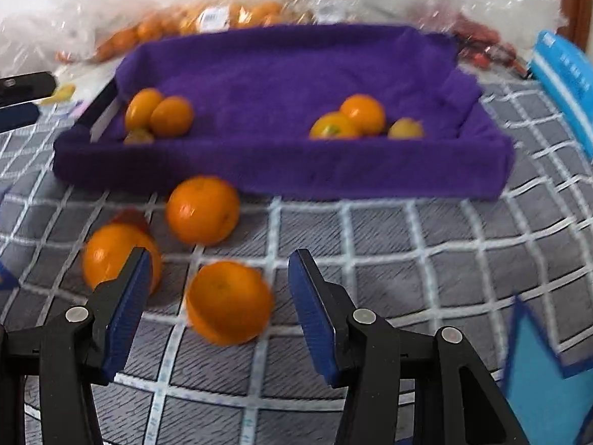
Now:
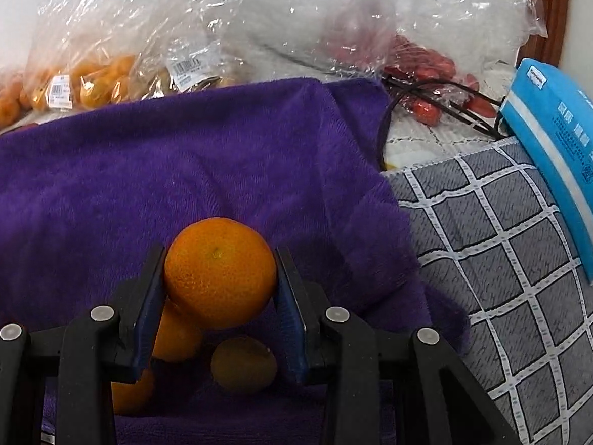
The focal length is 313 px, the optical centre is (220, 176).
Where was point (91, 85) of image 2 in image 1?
[249, 15]
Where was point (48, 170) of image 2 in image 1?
[221, 64]
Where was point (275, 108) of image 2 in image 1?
[389, 40]
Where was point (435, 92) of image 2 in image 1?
[486, 49]
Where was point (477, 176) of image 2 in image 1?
[513, 91]
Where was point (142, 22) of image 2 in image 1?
out of view
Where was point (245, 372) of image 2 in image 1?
[408, 133]
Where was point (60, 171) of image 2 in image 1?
[233, 64]
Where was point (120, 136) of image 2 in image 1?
[284, 46]
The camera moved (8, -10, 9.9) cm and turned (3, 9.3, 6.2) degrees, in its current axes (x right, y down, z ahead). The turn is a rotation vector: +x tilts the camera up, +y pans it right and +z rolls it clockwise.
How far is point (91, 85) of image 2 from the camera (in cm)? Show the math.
Same point in image 1: (249, 15)
Lens distortion: too large to triangulate
Depth by eye ≈ 28.4 cm
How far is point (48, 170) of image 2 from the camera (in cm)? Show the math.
Same point in image 1: (221, 64)
Lens distortion: too large to triangulate
Depth by eye ≈ 23.7 cm
